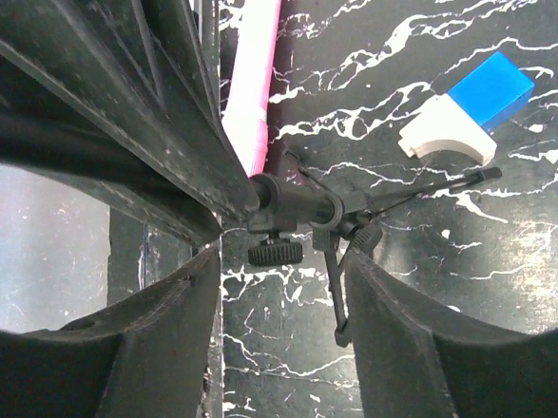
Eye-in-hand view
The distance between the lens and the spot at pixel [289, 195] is 0.147 m.
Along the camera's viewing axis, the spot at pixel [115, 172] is 0.086 m out.
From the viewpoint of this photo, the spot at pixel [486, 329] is 0.070 m away.
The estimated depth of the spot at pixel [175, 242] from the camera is 0.383 m.
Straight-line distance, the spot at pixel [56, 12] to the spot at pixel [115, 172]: 0.033 m.
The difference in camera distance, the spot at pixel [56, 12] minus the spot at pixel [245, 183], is -0.039 m.
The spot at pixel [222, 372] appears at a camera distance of 0.338 m.
